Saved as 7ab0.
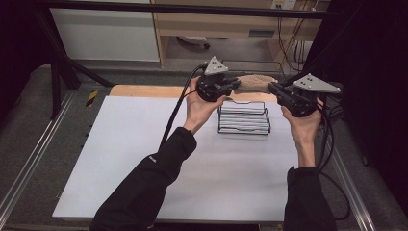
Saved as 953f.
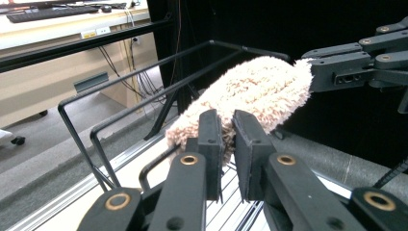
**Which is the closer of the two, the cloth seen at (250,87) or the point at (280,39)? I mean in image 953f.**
cloth seen at (250,87)

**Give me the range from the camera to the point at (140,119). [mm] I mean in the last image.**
1575

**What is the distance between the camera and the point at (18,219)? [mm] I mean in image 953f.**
985

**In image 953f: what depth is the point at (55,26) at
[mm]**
1016

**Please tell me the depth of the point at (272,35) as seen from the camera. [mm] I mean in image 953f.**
1094

